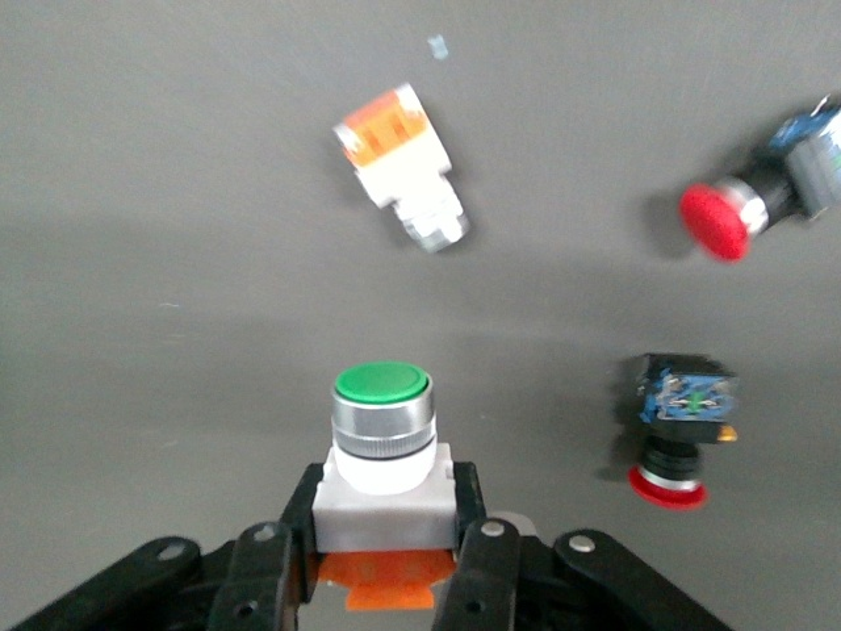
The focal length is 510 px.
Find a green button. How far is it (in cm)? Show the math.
Position in the image: (377, 381)
Opposite edges: (335, 383), (427, 383)
Size in pixels = 427 − 335 = 92 px
Actual size ≈ 2.5 cm
Distance from the camera = focal length × actual size / size in pixels = 510 × 2.5 / 92 = 13.9 cm
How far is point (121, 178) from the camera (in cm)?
24.4
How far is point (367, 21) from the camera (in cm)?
21.8
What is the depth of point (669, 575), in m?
0.32
